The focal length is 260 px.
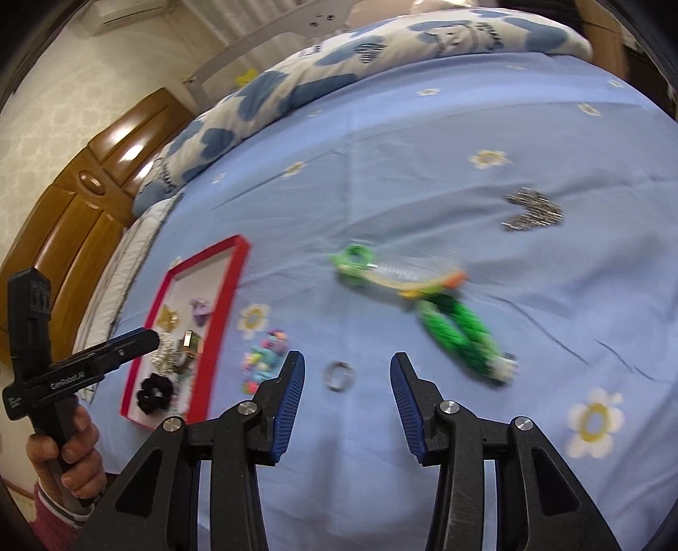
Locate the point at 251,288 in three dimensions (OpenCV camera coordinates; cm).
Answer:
(-11.6, -0.3, 31.0)

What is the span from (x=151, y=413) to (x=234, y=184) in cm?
51.1

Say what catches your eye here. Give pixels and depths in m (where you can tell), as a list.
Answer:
- colourful bead bracelet (263, 360)
- red-rimmed box (231, 271): 0.321 m
- glittery silver clip (534, 209): 0.198 m
- black scrunchie (155, 391): 0.270 m
- silver ring (337, 377)
- wooden headboard (76, 203)

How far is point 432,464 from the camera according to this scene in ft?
0.21

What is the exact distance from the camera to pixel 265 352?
24.2cm

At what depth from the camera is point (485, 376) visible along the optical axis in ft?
0.49

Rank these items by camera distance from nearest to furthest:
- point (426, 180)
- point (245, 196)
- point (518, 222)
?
point (518, 222) → point (426, 180) → point (245, 196)

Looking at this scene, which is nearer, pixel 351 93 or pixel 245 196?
pixel 245 196

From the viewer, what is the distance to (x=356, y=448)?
15.8 centimetres

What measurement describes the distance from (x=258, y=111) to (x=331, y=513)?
97.3 centimetres

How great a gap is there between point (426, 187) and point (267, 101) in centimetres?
72.5

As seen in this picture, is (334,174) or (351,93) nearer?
(334,174)

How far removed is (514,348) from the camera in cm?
15.0

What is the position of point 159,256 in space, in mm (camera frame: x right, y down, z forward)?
(-498, -93, 566)

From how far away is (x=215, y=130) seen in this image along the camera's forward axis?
2.323 feet

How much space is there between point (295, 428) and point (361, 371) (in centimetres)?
7.1

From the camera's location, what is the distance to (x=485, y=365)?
0.14m

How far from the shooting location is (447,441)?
0.07 metres
